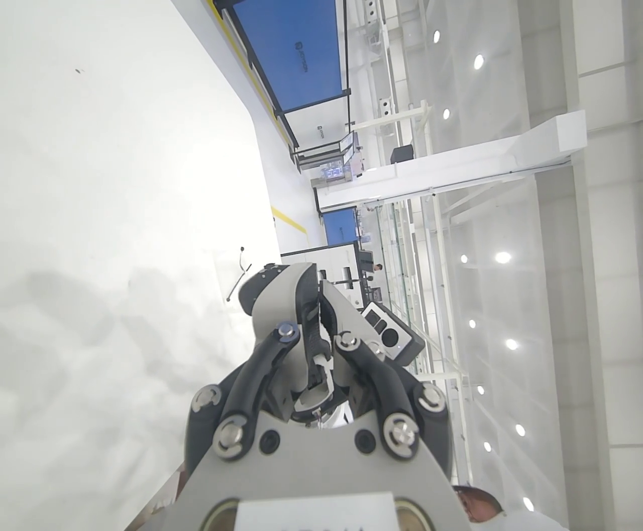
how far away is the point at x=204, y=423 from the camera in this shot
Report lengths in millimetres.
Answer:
approximately 65 mm
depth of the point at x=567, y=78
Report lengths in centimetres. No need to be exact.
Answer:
approximately 239 cm
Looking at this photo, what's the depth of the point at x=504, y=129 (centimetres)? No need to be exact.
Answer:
approximately 276 cm
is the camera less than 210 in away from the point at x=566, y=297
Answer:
yes
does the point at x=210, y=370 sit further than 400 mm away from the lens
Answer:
no
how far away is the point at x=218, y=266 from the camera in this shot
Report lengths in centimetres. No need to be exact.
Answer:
approximately 34 cm
